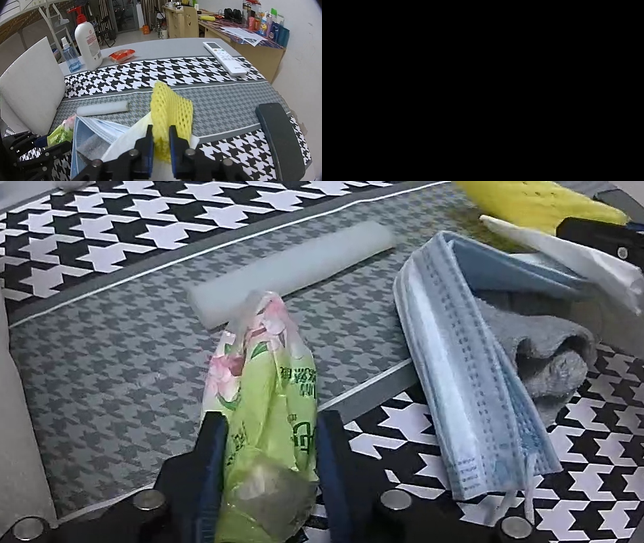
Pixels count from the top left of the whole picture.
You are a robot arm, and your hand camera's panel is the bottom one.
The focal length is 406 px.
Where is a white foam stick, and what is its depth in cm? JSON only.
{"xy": [294, 272], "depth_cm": 18.3}
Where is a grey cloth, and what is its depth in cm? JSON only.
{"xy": [550, 347], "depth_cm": 11.4}
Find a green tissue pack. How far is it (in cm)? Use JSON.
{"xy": [268, 387], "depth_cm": 10.9}
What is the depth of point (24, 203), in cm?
25.1
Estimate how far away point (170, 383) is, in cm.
15.2
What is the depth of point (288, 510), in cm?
10.0
